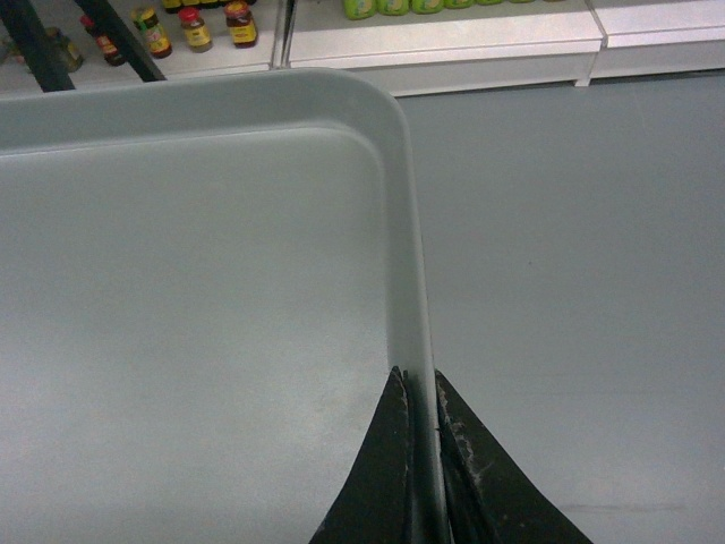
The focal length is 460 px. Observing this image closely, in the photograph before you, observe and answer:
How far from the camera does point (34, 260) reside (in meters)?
0.13

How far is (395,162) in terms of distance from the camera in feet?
0.42

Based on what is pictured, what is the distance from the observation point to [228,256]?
0.13m

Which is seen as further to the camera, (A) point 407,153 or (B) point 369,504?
(A) point 407,153

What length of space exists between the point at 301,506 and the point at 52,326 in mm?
82

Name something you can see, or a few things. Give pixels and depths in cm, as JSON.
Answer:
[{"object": "tray", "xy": [194, 295], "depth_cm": 12.3}]

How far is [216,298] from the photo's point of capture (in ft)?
0.40

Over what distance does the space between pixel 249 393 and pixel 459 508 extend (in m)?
0.06

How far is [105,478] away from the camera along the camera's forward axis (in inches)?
3.96

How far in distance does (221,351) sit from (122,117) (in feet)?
0.28

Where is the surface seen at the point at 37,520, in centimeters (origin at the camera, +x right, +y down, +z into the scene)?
(-7.2, 5.3, 9.8)

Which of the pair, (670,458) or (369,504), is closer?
(369,504)

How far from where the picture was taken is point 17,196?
143 millimetres

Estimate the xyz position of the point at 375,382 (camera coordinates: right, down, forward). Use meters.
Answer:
(0.001, 0.024, 0.105)

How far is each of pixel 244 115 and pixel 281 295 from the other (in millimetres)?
63

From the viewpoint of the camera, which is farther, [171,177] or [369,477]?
[171,177]

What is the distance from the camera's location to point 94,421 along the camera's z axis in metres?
0.11

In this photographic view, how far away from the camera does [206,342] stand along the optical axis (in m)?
0.12
